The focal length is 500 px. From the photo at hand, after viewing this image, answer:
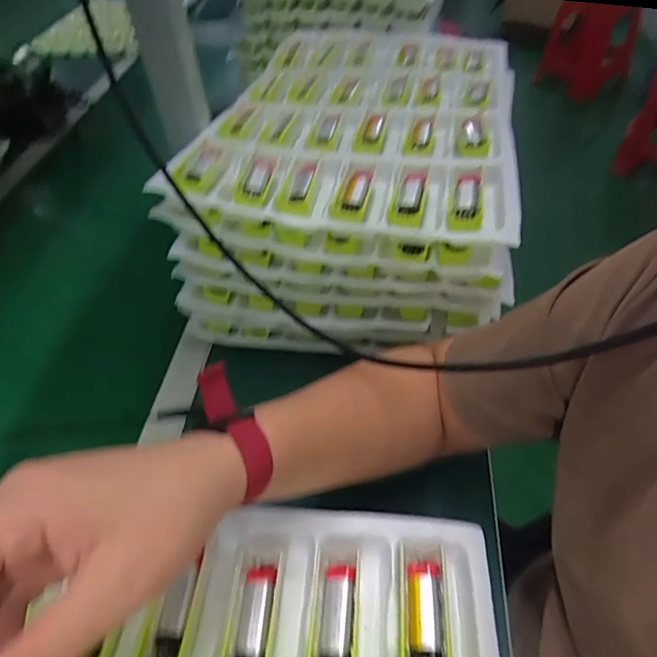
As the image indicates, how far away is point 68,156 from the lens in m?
1.085

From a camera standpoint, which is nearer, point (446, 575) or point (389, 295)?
point (446, 575)

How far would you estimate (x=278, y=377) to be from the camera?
633mm

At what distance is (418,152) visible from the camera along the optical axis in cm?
49.9

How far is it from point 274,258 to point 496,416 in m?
0.240

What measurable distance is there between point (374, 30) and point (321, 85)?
227 mm

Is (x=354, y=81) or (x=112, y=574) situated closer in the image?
(x=112, y=574)

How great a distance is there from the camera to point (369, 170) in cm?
47.5

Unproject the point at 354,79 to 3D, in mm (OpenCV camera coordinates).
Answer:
(34, -323, 653)

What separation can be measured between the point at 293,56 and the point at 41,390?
0.707 metres

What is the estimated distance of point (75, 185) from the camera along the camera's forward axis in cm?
115.9

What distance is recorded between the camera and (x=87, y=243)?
50.26 inches

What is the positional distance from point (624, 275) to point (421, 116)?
35.5 cm

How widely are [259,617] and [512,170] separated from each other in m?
0.403

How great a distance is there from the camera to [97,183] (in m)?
1.181

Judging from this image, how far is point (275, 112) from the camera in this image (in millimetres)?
625

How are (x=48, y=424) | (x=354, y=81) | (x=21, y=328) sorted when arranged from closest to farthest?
(x=354, y=81) < (x=21, y=328) < (x=48, y=424)

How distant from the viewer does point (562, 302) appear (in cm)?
32.0

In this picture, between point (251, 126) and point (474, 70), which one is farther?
point (474, 70)

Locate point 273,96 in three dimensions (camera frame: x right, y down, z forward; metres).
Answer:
(-0.071, -0.299, 0.648)

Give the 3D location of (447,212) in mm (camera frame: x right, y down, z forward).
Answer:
(100, -97, 421)

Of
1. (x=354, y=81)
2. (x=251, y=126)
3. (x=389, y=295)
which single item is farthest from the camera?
(x=354, y=81)

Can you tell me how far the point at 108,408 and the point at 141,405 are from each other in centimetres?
6.1
